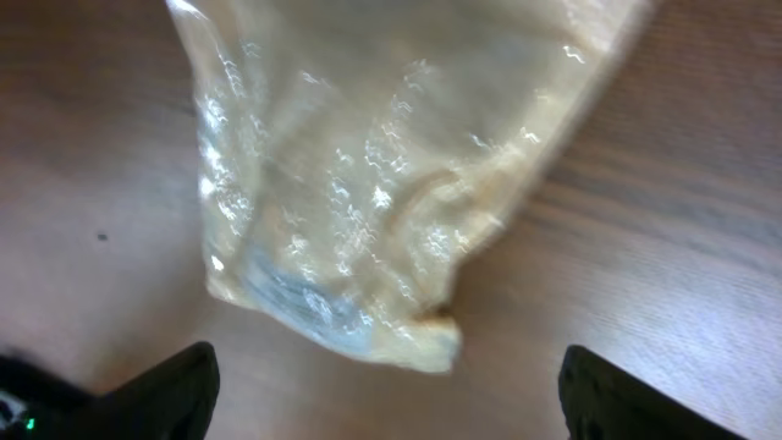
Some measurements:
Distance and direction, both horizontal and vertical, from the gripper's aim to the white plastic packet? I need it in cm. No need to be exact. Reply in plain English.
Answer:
Go 0 cm to the right and 4 cm up.
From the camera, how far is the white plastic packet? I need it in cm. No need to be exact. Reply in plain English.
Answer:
Looks like 16 cm.
